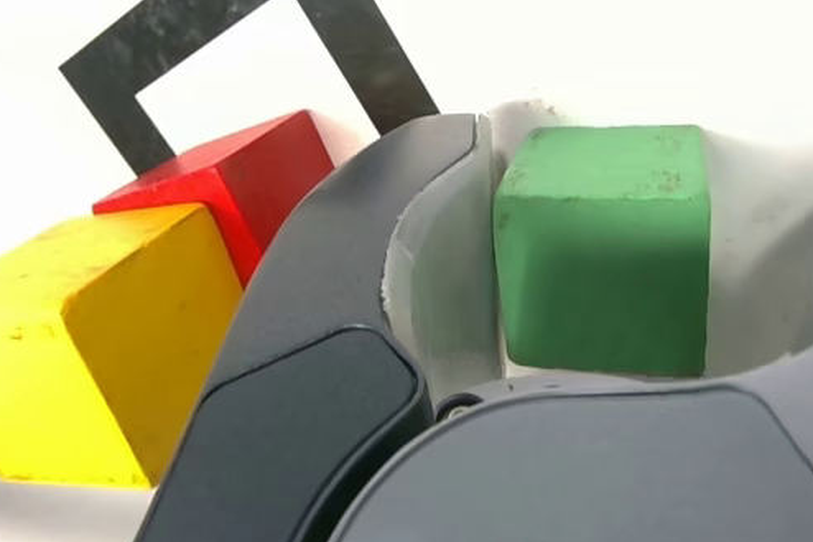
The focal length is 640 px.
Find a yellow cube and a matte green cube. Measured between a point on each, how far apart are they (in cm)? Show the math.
Yellow cube: pixel (96, 325), depth ~ 10.8 cm
Matte green cube: pixel (604, 210), depth ~ 10.9 cm
Offset across the image ~ 8.8 cm
Depth offset = 10.9 - 10.8 = 0.1 cm
Distance = sqrt(offset across the image**2 + depth offset**2) = sqrt(8.8**2 + 0.1**2) = 8.8 cm
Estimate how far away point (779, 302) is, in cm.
15.6
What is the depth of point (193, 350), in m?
0.127
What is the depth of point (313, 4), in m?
0.156
